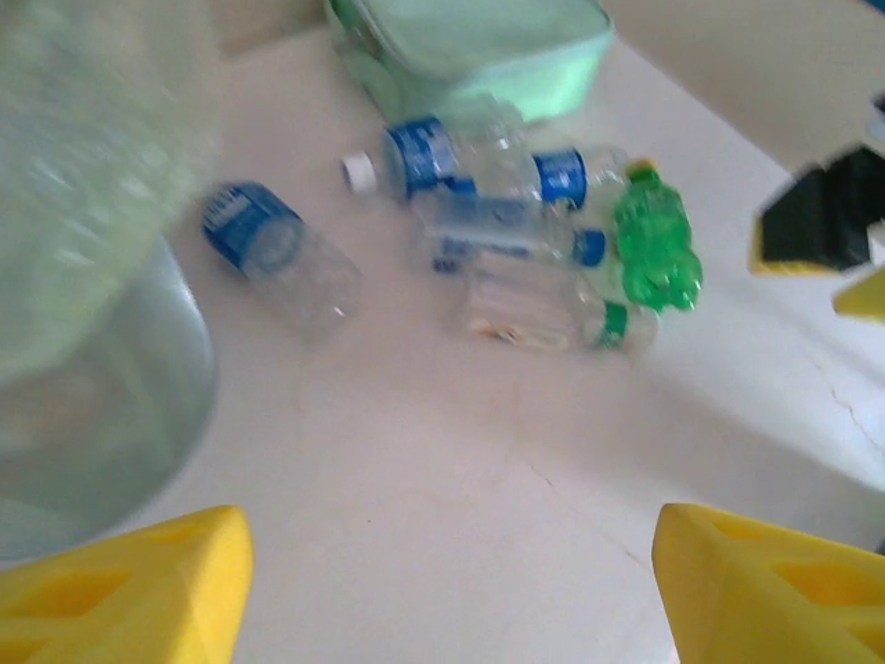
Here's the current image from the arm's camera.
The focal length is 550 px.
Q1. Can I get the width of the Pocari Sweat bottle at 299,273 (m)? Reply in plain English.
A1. To grasp the Pocari Sweat bottle at 299,273, the gripper must open about 0.060 metres.

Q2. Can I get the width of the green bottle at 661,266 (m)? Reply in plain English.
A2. To grasp the green bottle at 661,266, the gripper must open about 0.059 metres.

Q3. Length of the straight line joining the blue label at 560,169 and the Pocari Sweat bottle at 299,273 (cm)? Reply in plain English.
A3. The distance separating the blue label at 560,169 and the Pocari Sweat bottle at 299,273 is roughly 23.2 centimetres.

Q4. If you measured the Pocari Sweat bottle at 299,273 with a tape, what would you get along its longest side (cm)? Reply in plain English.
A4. The span of the Pocari Sweat bottle at 299,273 along its longest direction is 13.4 centimetres.

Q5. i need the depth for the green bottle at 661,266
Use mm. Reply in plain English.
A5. Looking through the camera, the green bottle at 661,266 is about 425 millimetres away.

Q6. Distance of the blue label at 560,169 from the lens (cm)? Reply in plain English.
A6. The distance from the camera to the blue label at 560,169 is 45.8 centimetres.

